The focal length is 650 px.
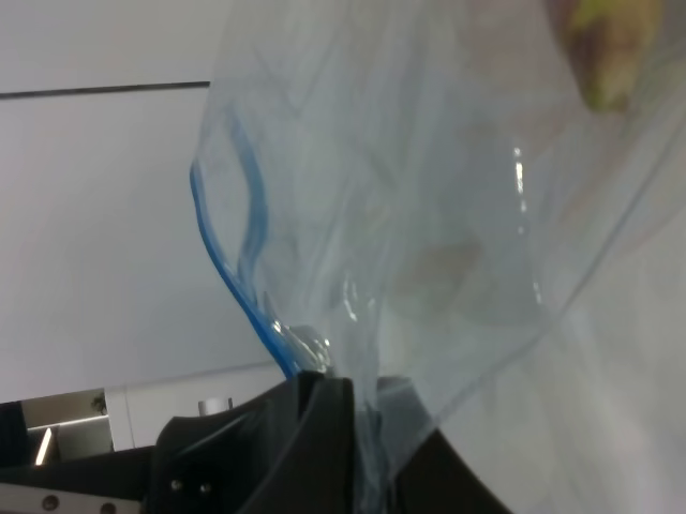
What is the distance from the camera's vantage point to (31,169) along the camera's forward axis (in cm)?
45.8

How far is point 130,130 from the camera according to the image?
464 mm

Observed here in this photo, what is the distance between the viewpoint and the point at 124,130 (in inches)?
18.24

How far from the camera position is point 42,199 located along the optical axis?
1.521 ft

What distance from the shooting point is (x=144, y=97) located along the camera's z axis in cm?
46.0

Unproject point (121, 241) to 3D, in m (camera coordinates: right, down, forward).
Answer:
(-0.164, -0.012, 0.481)

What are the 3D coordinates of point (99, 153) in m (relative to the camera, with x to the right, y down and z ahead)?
(-0.174, -0.074, 0.464)

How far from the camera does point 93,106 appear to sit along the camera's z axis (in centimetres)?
45.6

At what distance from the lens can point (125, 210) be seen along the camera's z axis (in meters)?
0.48

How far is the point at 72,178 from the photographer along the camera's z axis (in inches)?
18.29

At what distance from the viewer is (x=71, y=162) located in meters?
0.46
